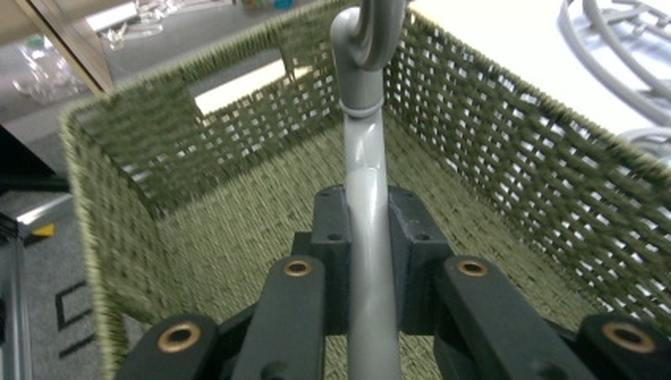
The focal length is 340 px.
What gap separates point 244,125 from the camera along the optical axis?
0.308m

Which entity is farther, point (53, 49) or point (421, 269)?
point (53, 49)

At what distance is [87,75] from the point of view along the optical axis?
4.589ft

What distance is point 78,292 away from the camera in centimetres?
104.9

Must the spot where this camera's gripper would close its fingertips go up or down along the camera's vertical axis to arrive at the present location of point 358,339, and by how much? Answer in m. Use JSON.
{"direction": "down", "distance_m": 0.029}

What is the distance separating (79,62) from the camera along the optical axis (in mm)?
1360

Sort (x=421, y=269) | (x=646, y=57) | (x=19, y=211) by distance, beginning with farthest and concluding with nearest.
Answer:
(x=19, y=211)
(x=646, y=57)
(x=421, y=269)

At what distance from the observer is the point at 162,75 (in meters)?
0.240

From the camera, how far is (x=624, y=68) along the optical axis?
371mm

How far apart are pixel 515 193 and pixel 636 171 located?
0.282ft

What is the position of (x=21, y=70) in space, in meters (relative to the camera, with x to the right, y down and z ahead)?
(-1.542, -0.587, 1.675)

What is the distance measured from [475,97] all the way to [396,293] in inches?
7.55

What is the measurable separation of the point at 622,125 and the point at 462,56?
218 millimetres

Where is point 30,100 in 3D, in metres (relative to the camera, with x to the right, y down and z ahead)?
(-1.422, -0.418, 1.589)

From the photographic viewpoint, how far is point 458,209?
283 mm

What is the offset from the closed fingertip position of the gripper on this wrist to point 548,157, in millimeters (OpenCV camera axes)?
(119, -27, 93)

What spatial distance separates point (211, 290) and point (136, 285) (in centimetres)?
7.7

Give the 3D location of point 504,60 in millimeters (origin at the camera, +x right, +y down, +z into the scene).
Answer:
(196, -150, 398)

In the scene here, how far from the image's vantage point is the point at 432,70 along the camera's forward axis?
261mm

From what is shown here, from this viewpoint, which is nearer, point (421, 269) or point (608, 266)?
point (421, 269)

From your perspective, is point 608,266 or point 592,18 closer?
point 608,266

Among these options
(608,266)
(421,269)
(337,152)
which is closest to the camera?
(421,269)

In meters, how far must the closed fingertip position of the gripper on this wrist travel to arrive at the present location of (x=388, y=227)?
0.015

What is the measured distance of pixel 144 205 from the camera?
29.4 cm

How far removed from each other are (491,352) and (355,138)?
8.8 cm

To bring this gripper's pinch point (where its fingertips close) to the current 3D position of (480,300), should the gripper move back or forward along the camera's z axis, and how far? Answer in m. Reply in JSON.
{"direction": "back", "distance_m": 0.052}

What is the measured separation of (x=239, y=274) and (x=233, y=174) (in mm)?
101
